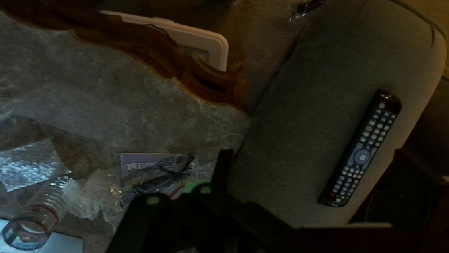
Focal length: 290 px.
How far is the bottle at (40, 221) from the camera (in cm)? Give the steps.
Actual span ≈ 6.3 cm
Opposite edges: (24, 206), (52, 231)
Span in pixels = √((52 − 24)² + (231 − 206)²) = 38 px
Depth = focal length × actual span ÷ span in pixels = 290 × 6.3 ÷ 38 = 48.1 cm
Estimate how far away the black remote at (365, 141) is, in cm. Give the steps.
Actual span ≈ 20.6 cm
Opposite edges: (330, 206), (391, 95)
Span in pixels = √((391 − 330)² + (206 − 95)²) = 127 px
Depth = focal length × actual span ÷ span in pixels = 290 × 20.6 ÷ 127 = 47.0 cm
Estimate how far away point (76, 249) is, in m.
0.69
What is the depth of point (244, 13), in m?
1.04
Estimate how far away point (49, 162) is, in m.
0.58
